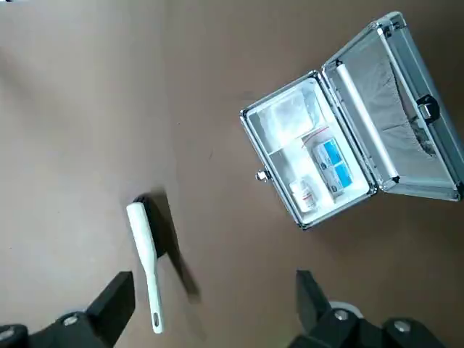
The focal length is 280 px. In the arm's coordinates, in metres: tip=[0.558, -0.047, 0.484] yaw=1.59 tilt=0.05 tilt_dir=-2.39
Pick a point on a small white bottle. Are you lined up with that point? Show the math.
Small white bottle: at (301, 191)
Going straight down, the gripper lands at: (237, 182)
Gap right in the picture ≈ 0.124 m
Gap up in the picture ≈ -0.005 m
Picture right, in the arm's axes = (cos(yaw), sin(yaw)) = (cos(1.59), sin(1.59)) = (-0.019, 1.000)
Picture up, in the arm's axes = (-sin(yaw), cos(yaw)) = (-1.000, -0.019)
Move = gap right × picture right + gap up × picture up = 0.124 × (-0.019, 1.000) + (-0.005) × (-1.000, -0.019) = (0.003, 0.124) m
Target = tip + move = (0.558, -0.047) + (0.003, 0.124) = (0.561, 0.077) m
Length of the move = √(0.003² + 0.124²) = 0.124 m
Lined up (within 0.02 m)? 0.124 ≥ 0.02, so no
